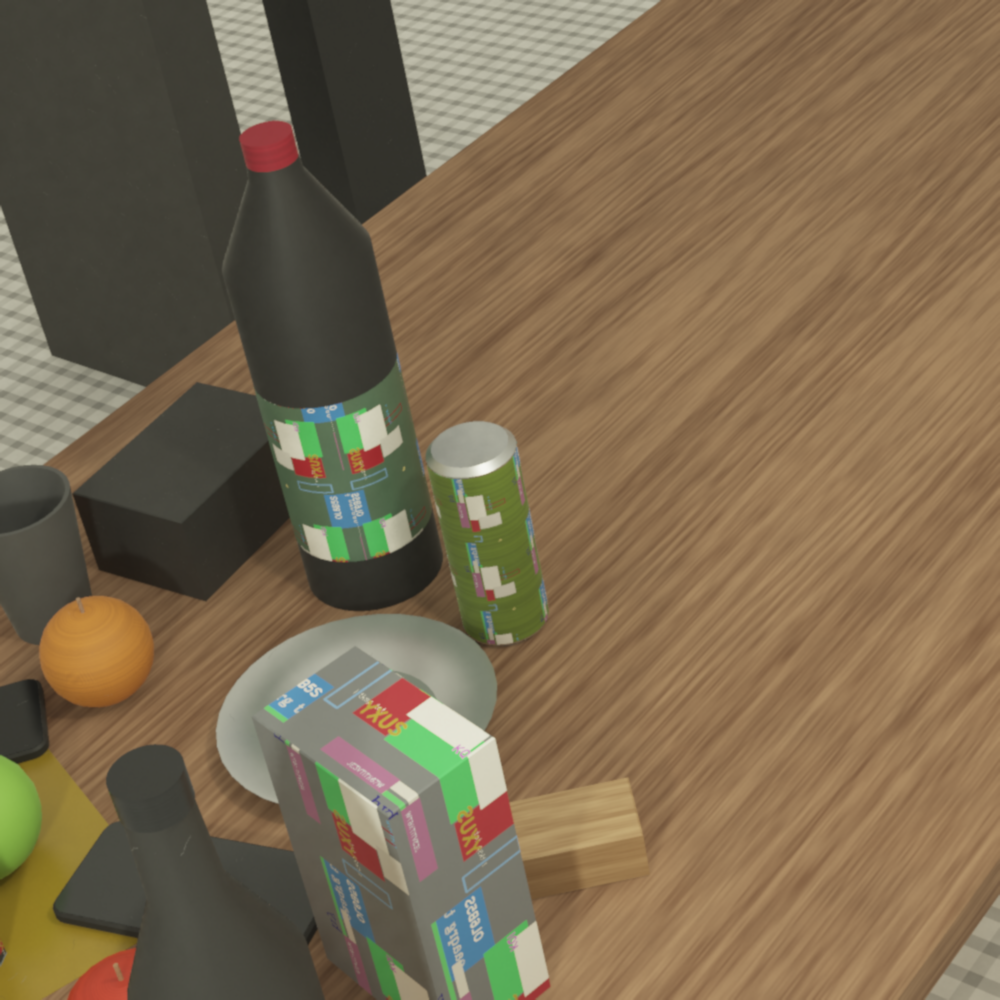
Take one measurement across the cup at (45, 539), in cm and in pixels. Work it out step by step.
Physical size ~ 10.1 cm
Endpoints: (45, 626), (46, 466)
Apparent size = sqrt((46 - 45)**2 + (626 - 466)**2) = 160 px
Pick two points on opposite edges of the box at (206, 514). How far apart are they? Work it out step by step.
Physical size ~ 11.3 cm
Endpoints: (136, 436), (246, 560)
Apparent size = sqrt((246 - 136)**2 + (560 - 436)**2) = 166 px
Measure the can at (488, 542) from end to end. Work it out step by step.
Physical size ~ 13.9 cm
Endpoints: (465, 423), (509, 644)
Apparent size = sqrt((509 - 465)**2 + (644 - 423)**2) = 225 px
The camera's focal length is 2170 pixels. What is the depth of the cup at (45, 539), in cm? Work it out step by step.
Distance = focal length * physical size / apparent size = 2170 * 10.1 / 160 = 137.0 cm
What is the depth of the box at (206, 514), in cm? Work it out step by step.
Distance = focal length * physical size / apparent size = 2170 * 11.3 / 166 = 147.7 cm
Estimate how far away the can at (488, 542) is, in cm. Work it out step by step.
Distance = focal length * physical size / apparent size = 2170 * 13.9 / 225 = 134.1 cm
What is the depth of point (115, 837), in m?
1.214
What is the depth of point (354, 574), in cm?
133.6
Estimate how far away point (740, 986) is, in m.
1.068
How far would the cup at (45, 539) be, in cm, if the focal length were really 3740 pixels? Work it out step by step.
Distance = focal length * physical size / apparent size = 3740 * 10.1 / 160 = 236.1 cm
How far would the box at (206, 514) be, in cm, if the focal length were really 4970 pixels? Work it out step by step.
Distance = focal length * physical size / apparent size = 4970 * 11.3 / 166 = 338.3 cm
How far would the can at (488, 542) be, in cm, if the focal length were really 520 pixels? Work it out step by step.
Distance = focal length * physical size / apparent size = 520 * 13.9 / 225 = 32.1 cm
